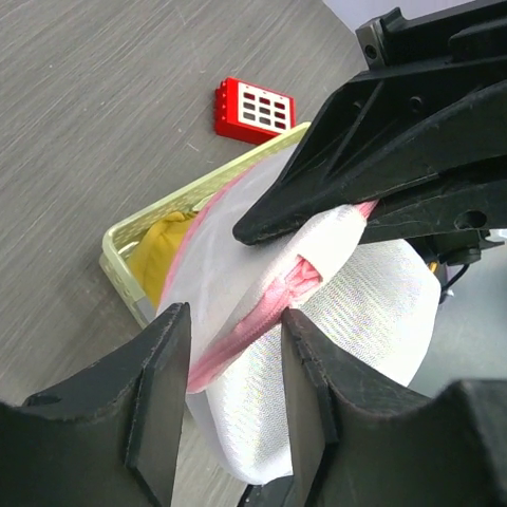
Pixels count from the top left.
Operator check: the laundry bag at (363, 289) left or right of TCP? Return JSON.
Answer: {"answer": "right"}
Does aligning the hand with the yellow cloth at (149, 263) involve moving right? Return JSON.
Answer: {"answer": false}
